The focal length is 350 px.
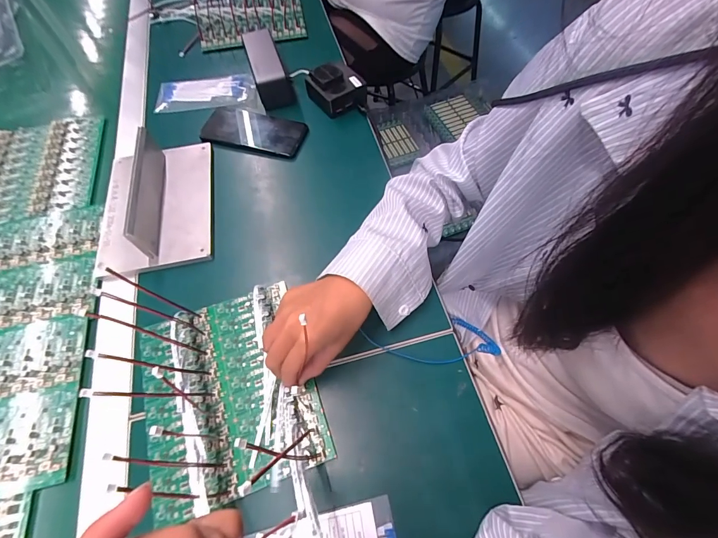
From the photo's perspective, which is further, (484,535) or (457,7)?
(457,7)

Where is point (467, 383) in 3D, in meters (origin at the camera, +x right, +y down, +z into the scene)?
(0.112, 0.119, 0.364)

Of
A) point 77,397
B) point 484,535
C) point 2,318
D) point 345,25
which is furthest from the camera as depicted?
point 345,25

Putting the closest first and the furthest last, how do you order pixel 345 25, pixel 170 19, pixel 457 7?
pixel 170 19, pixel 345 25, pixel 457 7

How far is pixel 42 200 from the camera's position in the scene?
1.618 feet

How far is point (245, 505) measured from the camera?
0.32 metres

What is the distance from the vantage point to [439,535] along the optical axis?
0.30m

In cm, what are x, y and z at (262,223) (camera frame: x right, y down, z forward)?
(-12.6, -5.9, 46.6)

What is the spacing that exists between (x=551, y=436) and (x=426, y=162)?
362mm

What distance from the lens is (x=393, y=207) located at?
374 millimetres

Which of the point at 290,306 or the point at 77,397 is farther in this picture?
the point at 77,397

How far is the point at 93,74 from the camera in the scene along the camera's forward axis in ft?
4.48

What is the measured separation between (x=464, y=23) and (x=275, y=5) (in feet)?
3.64

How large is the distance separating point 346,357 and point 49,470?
29.9 cm

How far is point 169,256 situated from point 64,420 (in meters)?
0.20

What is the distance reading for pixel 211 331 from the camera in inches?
15.52

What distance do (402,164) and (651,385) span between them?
2.627 feet

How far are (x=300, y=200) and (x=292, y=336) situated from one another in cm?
23.2

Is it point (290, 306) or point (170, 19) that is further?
point (170, 19)

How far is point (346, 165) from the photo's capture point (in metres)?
0.51

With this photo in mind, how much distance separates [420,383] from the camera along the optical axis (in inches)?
14.41

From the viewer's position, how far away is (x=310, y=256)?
44.1 centimetres

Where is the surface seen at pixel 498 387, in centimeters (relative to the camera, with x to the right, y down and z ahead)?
(18.4, 15.7, 46.1)
